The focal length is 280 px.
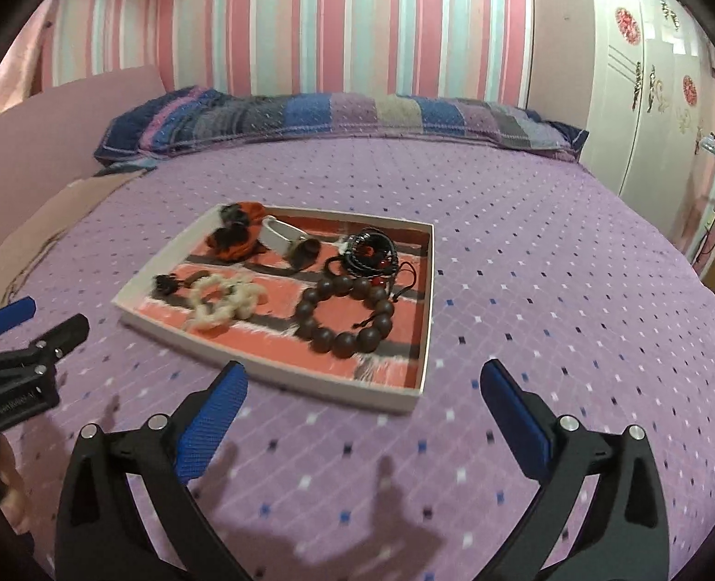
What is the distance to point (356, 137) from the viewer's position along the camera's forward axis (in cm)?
87.1

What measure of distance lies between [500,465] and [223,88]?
1.904 m

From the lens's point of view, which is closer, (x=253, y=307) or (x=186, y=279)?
(x=253, y=307)

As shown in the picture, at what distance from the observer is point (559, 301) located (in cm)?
29.2

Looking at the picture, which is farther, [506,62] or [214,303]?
[506,62]

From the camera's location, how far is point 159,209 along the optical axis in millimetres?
483

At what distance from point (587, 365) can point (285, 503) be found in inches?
12.03

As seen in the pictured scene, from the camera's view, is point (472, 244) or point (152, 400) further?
point (472, 244)

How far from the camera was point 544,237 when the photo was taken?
1.336 feet

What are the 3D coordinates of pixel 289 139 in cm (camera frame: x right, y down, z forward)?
(-23.9, -52.3, 86.8)

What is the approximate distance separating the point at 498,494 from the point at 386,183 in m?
0.530

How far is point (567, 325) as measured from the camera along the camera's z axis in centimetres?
26.2

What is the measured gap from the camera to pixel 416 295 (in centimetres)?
29.9

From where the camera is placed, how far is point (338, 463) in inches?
6.66

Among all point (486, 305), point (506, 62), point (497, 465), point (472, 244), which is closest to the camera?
point (497, 465)

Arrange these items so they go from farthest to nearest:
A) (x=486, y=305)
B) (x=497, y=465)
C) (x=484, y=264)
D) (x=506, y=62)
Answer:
(x=506, y=62) → (x=484, y=264) → (x=486, y=305) → (x=497, y=465)

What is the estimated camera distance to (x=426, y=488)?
153 millimetres

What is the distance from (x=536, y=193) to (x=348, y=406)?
2.144 feet

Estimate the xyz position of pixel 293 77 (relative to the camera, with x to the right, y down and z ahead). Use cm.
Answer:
(-36.0, -117.2, 122.3)

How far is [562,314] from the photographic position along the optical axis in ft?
0.905

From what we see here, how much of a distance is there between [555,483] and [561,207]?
2.211 feet

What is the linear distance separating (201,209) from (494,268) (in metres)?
0.517

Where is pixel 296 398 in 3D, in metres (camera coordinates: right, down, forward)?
(-0.047, 0.084, 0.207)
